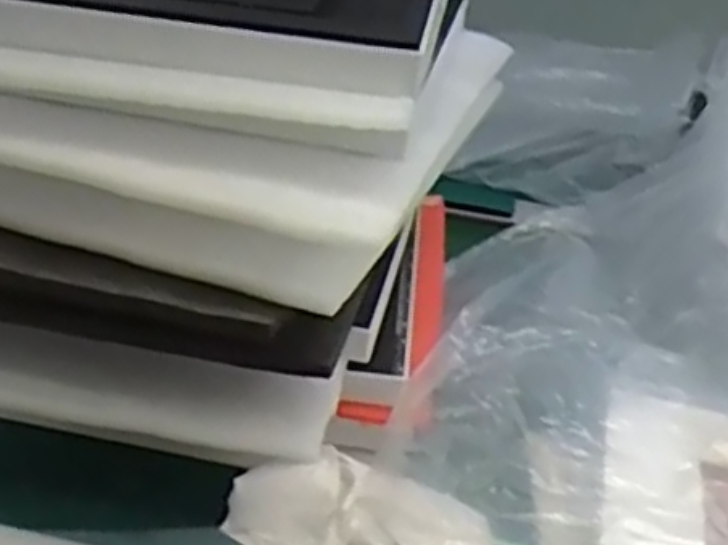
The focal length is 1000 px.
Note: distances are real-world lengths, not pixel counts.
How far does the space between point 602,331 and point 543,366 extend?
0.200 ft

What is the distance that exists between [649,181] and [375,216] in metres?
0.358

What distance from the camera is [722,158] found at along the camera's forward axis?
67.9 centimetres

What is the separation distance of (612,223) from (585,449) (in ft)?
0.828

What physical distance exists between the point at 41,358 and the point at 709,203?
1.417 ft

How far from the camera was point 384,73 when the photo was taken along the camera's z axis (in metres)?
0.430

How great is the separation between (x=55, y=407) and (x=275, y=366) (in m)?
0.112

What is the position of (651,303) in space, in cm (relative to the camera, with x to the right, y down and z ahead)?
(17.8, 2.0, 62.1)

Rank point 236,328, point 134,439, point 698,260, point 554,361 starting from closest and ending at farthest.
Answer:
point 236,328
point 134,439
point 554,361
point 698,260

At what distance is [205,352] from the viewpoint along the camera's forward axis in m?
0.458

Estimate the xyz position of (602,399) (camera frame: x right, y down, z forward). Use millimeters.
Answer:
(129, 69, 540)

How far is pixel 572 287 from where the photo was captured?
2.065 ft

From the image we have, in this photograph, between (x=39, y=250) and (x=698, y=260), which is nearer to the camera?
(x=39, y=250)

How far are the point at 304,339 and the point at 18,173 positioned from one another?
14.6 centimetres

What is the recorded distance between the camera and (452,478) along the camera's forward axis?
48.5cm

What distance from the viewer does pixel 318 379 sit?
45.6 centimetres

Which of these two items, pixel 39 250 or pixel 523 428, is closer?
pixel 39 250

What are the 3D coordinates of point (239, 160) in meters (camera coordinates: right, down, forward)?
(-0.057, -0.051, 0.459)

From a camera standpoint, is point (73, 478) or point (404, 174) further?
point (73, 478)

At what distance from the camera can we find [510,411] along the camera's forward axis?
51.9cm

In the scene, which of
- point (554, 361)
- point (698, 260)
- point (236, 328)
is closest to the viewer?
point (236, 328)

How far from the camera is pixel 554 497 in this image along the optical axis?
47.1 cm

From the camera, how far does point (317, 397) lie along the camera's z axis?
0.457 metres
